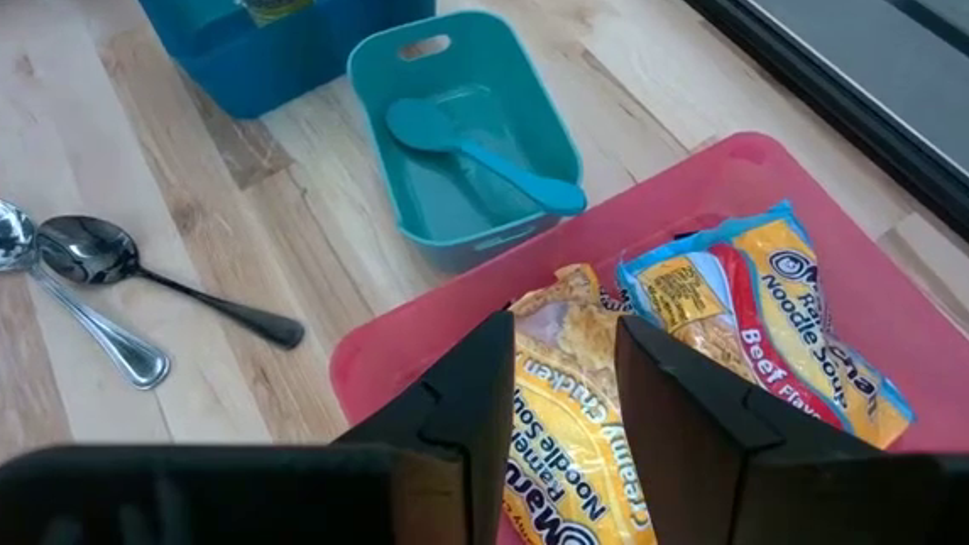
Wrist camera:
remaining stroke from fingertips to the yellow noodle packet near (570, 427) = 11 centimeters
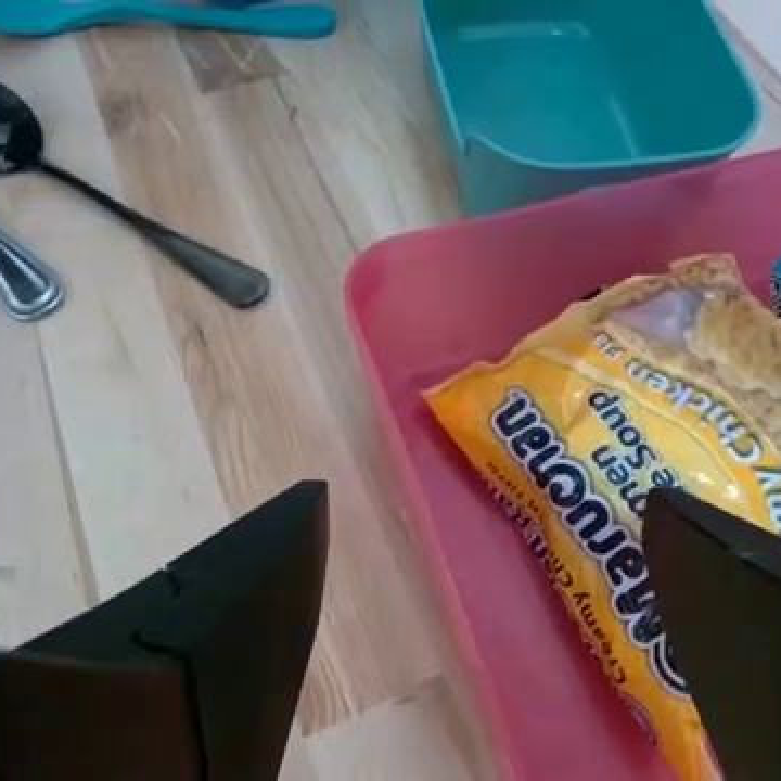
remaining stroke from fingertips to the red tray near (415, 343) = 13 centimeters
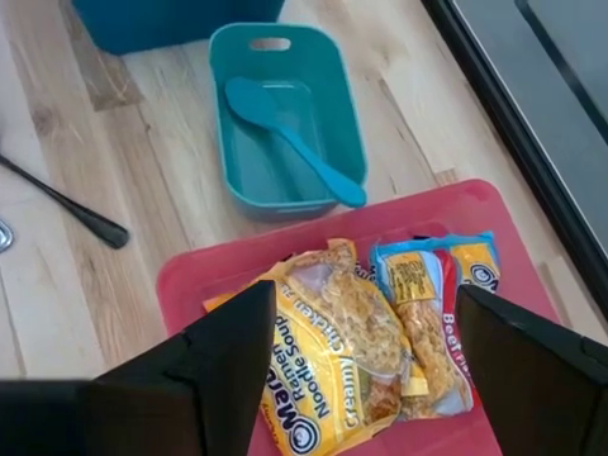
remaining stroke from fingertips to the teal spoon near (298, 146) = 22 centimeters
